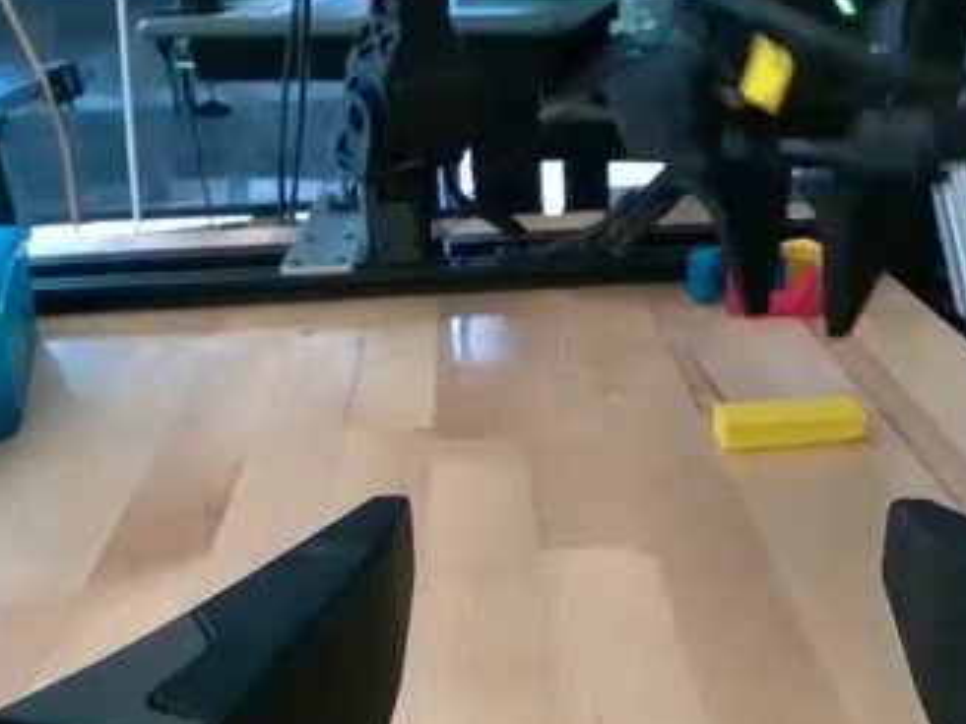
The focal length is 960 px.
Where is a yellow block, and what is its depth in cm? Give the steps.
Position in the image: (810, 421)
Endpoints: (713, 428), (866, 419)
Apparent size = sqrt((866 - 713)**2 + (428 - 419)**2) = 153 px
Real size ~ 7.8 cm
Depth = focal length * real size / apparent size = 960 * 7.8 / 153 = 48.9 cm
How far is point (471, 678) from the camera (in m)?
0.340
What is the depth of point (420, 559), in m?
0.402
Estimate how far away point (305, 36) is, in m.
0.979
